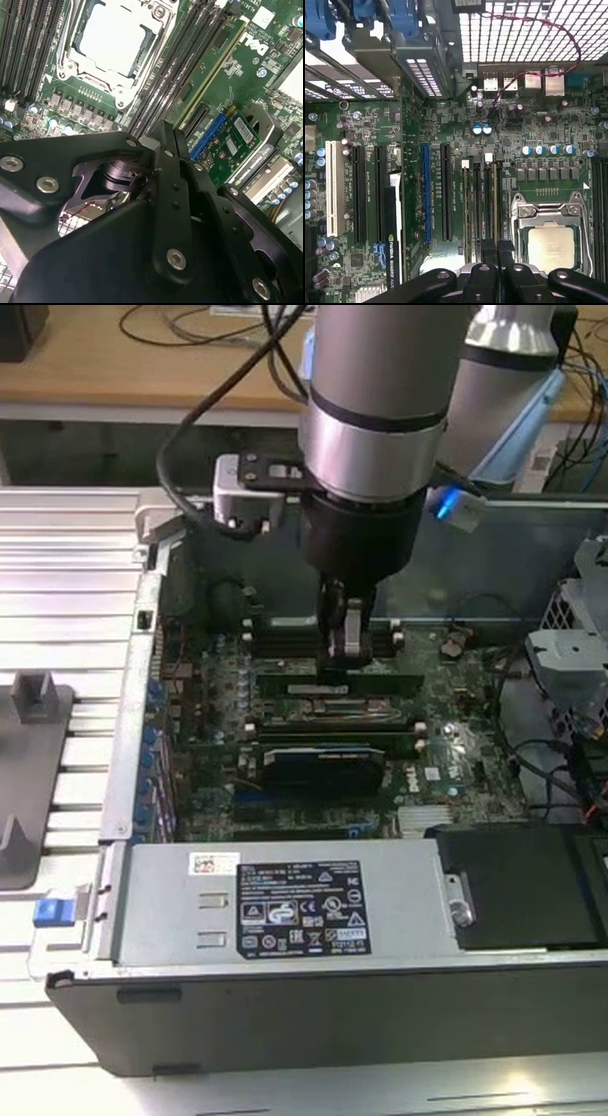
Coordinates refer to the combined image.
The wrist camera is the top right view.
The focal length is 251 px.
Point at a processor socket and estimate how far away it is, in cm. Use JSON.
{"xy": [552, 242], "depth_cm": 23.1}
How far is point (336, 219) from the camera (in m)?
0.22
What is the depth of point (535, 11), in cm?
12.9
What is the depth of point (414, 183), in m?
0.19
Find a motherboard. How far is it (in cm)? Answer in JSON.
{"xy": [544, 126], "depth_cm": 24.1}
